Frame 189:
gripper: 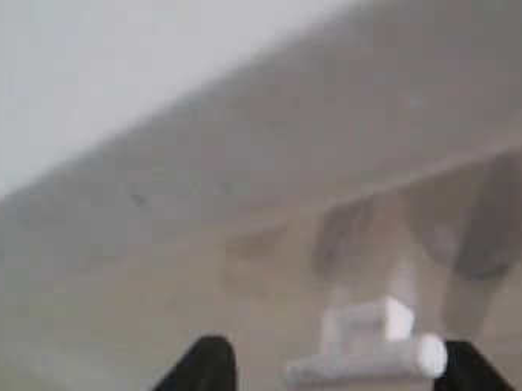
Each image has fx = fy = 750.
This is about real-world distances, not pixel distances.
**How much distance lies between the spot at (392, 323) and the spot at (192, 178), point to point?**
0.056 m

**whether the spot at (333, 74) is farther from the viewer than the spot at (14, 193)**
No

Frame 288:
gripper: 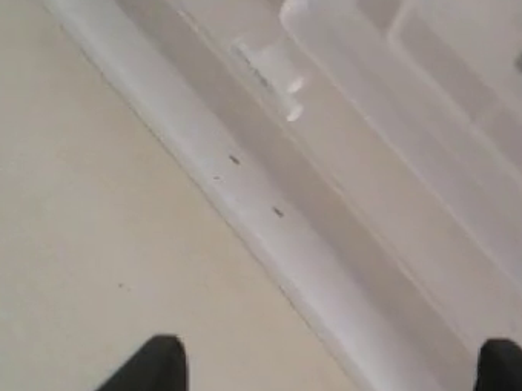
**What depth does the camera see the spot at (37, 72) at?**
0.322 m

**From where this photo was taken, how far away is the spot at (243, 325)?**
0.292 m

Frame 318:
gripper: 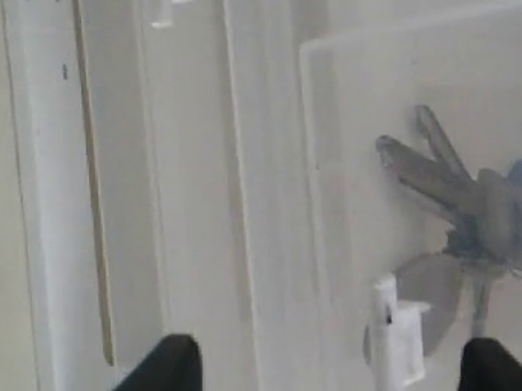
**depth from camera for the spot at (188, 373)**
0.105 m

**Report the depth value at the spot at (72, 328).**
0.294 m

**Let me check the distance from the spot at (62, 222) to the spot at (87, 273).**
0.022 m

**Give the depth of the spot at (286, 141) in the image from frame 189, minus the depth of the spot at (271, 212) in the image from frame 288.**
-0.243 m

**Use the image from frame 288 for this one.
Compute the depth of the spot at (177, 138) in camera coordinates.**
0.319 m

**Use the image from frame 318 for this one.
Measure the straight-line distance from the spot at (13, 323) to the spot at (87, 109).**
0.082 m

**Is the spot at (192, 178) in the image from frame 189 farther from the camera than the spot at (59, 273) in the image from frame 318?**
No

